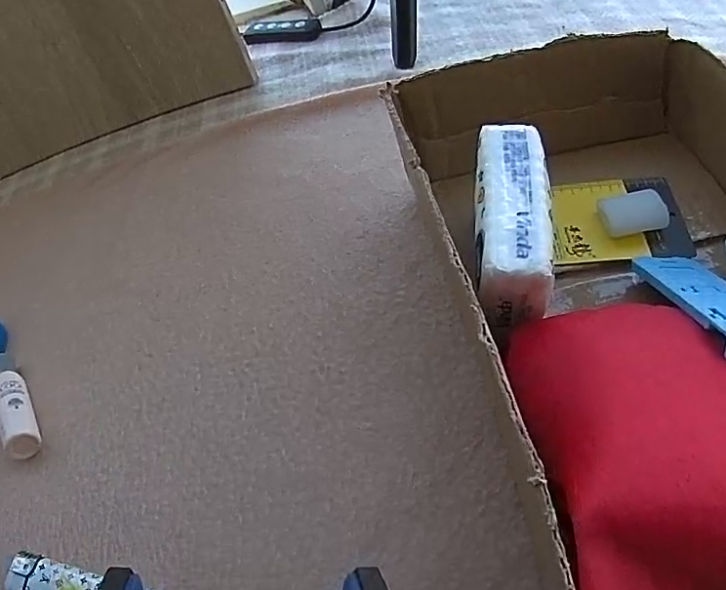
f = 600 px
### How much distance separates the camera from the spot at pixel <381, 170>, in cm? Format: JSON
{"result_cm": 33.8}

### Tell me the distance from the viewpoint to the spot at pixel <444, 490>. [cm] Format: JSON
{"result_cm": 21.8}

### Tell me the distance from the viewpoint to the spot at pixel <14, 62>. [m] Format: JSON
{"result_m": 0.407}

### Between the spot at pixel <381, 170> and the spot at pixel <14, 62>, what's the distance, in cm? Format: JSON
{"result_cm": 31.6}

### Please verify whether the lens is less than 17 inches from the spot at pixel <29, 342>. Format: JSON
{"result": true}

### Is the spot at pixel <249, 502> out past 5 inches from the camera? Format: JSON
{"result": true}

